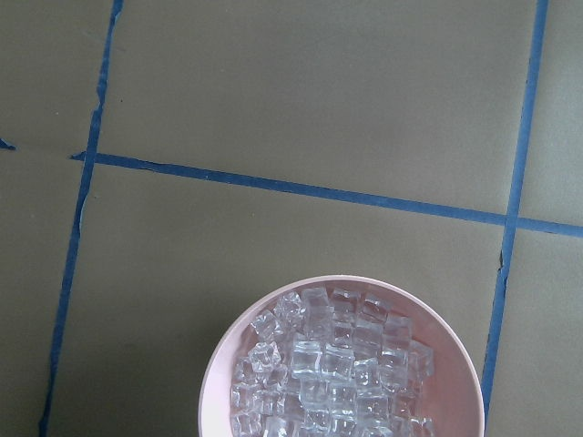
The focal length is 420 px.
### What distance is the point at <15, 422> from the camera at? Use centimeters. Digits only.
40.2

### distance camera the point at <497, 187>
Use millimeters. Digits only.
393

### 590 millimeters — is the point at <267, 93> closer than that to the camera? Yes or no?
yes

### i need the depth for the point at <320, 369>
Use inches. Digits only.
13.4

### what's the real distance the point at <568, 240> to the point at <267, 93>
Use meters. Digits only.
0.314

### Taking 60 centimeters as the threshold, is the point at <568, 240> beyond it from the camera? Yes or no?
no

